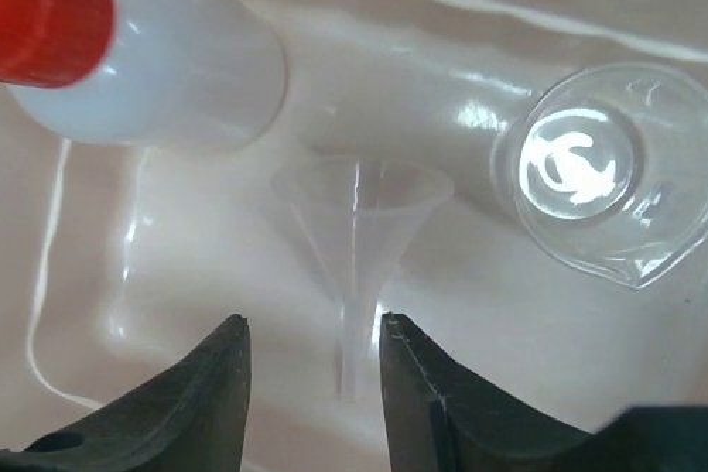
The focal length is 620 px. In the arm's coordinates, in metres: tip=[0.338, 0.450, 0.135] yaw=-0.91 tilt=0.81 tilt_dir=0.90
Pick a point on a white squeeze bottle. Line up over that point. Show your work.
White squeeze bottle: pixel (147, 61)
Where the gripper would land: (363, 262)
Offset right in the image ≈ -0.037 m
Offset up in the image ≈ 0.063 m
Image right, in the arm's axes = (cos(yaw), sin(yaw)) = (cos(-0.91), sin(-0.91)) = (0.614, -0.790)
Image up, in the arm's axes = (-sin(yaw), cos(yaw)) = (0.790, 0.614)
Move = offset right · image right + offset up · image up = -0.037 · (0.614, -0.790) + 0.063 · (0.790, 0.614) = (0.027, 0.068) m
Target = tip + move = (0.338, 0.450) + (0.027, 0.068) = (0.365, 0.518) m
Length of the move = √(0.027² + 0.068²) = 0.073 m
Lined up already (within 0.02 m)? 0.073 ≥ 0.02, so no
